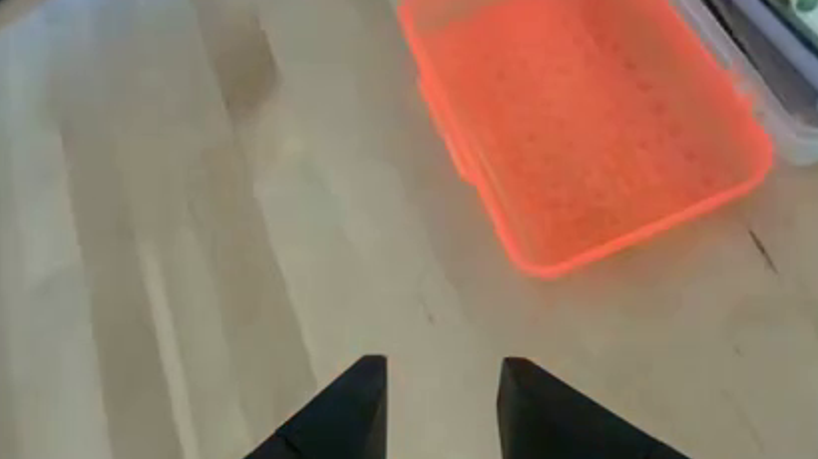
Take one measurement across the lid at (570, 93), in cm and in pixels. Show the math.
True span ≈ 15.4 cm
Endpoints: (451, 157), (692, 29)
Apparent span = sqrt((692 - 451)^2 + (157 - 29)^2) = 273 px
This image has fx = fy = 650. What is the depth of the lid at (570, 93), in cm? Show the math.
Depth = focal length * true span / apparent span = 650 * 15.4 / 273 = 36.7 cm
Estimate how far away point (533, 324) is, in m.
0.34
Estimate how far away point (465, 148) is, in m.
0.39
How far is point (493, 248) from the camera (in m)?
0.36
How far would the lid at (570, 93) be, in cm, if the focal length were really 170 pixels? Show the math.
Depth = focal length * true span / apparent span = 170 * 15.4 / 273 = 9.6 cm
